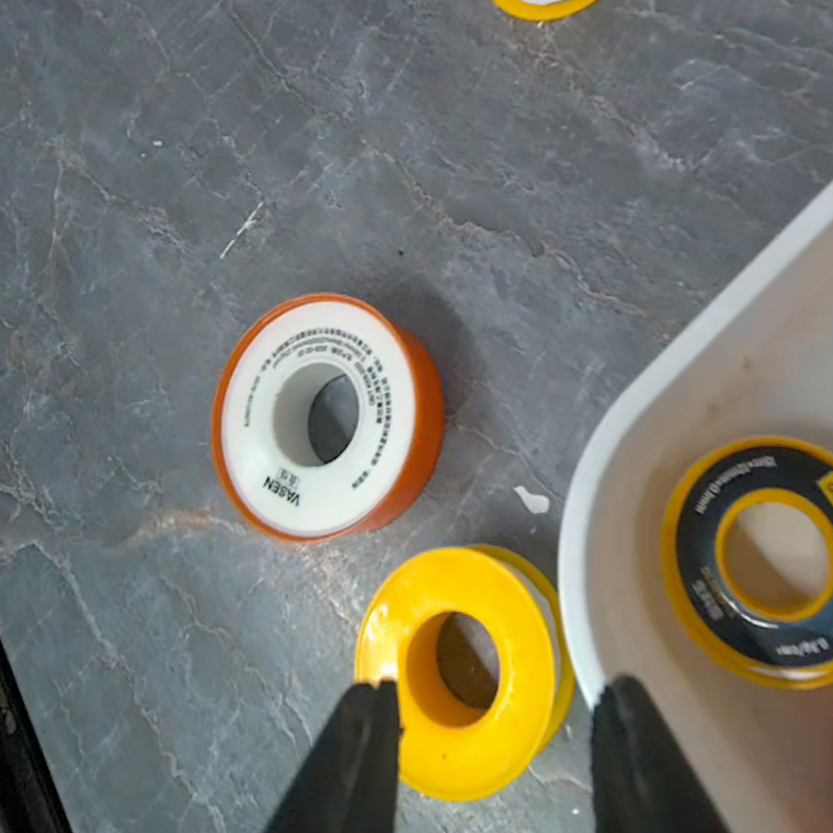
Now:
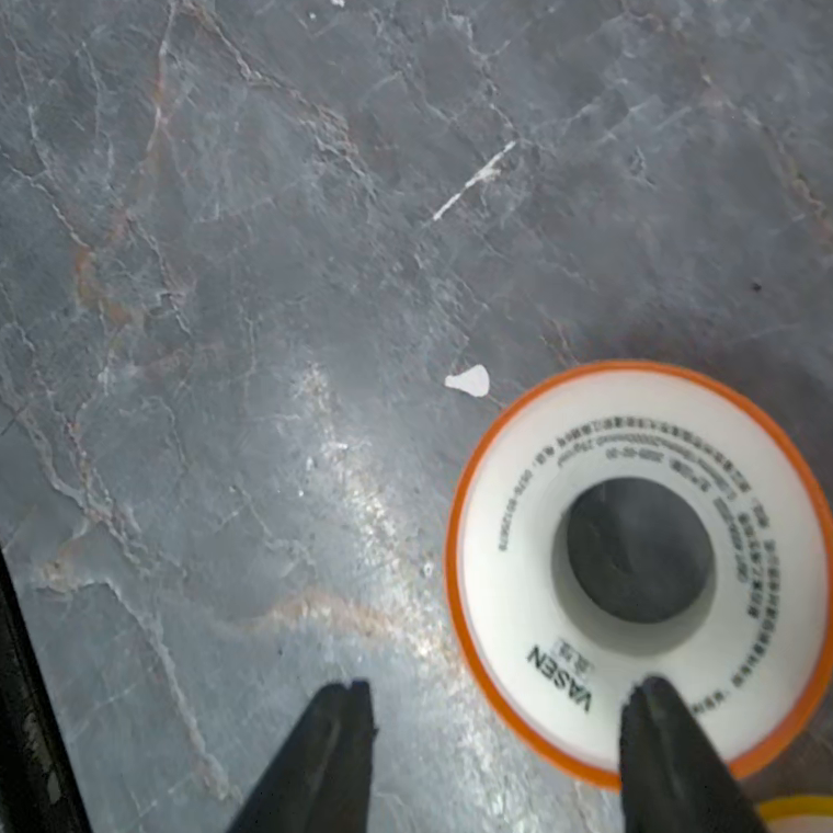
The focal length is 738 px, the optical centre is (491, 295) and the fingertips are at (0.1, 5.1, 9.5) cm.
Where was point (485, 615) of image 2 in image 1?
[238, 467]
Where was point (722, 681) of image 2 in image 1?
[366, 464]
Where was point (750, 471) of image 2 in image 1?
[371, 342]
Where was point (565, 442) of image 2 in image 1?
[276, 354]
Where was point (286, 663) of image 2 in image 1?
[149, 562]
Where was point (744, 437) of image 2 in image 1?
[366, 324]
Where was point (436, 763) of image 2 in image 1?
[245, 599]
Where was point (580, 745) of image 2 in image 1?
[295, 526]
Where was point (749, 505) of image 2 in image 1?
[372, 361]
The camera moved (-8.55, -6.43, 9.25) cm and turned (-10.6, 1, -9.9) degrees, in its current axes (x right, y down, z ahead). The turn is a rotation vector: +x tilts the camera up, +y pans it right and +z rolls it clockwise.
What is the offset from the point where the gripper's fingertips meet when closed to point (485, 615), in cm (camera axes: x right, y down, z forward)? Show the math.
Match in image 1: (238, 467)
Lens distortion: small
With the camera's turn undone = (238, 467) rotated by (10.6, -1, 9.9) degrees = (215, 283)
Shift in y = 283 - 615 = -332 px
Pixels from centre = 283 - 295 = -12 px
Depth = (focal length * move down - pixels from centre * move ahead) / shift = (738 * (-6.43) - (-12) * 9.25) / (-332) = (-4745.34 - (-111)) / (-332) = -4634.34 / (-332) = 14.0 cm
Right of the camera ≈ -0.1 cm
Down from the camera ≈ 5.7 cm
Offset = (right, down, depth) - fingertips = (-0.1, 5.7, 14.0) - (0.1, 5.1, 9.5) = (-0.2, 0.6, 4.5) cm
If I closed now, would that point be between the fingertips? no
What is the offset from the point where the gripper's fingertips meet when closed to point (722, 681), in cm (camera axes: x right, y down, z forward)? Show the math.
Match in image 1: (366, 464)
Lens distortion: small
With the camera's turn undone = (366, 464) rotated by (10.6, -1, 9.9) degrees = (341, 301)
Shift in x = 341 - 722 = -381 px
Pixels from centre = 341 - 491 = -150 px
Depth = (focal length * move right - pixels from centre * move ahead) / shift = (738 * (-8.55) - (-150) * 9.25) / (-381) = (-6309.9 - (-1387.5)) / (-381) = -4922.4 / (-381) = 12.9 cm
Right of the camera ≈ 4.1 cm
Down from the camera ≈ 6.3 cm
Offset = (right, down, depth) - fingertips = (4.1, 6.3, 12.9) - (0.1, 5.1, 9.5) = (4.0, 1.2, 3.4) cm
If I closed now, would that point be between the fingertips? no
